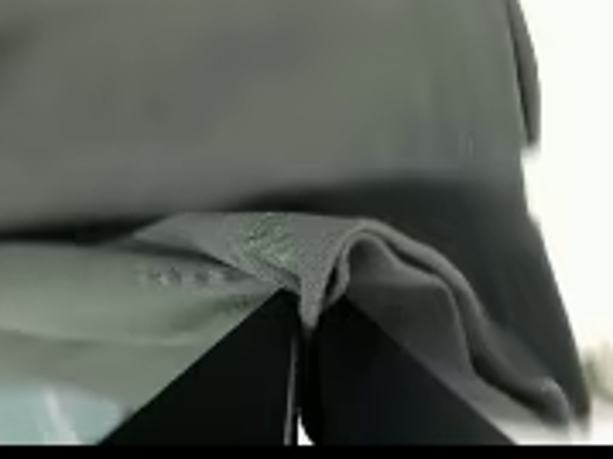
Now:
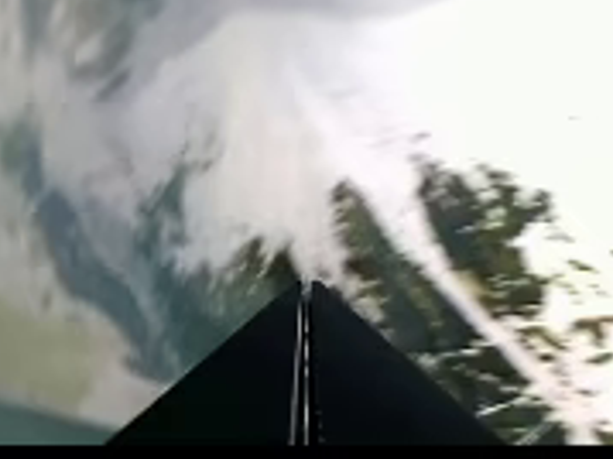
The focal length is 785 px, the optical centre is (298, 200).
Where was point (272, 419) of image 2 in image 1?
on the gripper
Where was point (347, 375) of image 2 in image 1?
on the gripper
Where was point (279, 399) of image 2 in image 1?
on the gripper
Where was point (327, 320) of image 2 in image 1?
on the gripper
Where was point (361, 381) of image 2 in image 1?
on the gripper
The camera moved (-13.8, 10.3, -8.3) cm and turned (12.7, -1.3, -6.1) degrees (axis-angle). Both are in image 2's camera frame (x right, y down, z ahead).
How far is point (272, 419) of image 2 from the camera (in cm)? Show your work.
Match in image 1: it moves with the camera, so can't triangulate
Depth by eye ≈ 10.9 cm
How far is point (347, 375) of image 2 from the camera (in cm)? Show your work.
Match in image 1: it moves with the camera, so can't triangulate
Depth by eye ≈ 13.4 cm
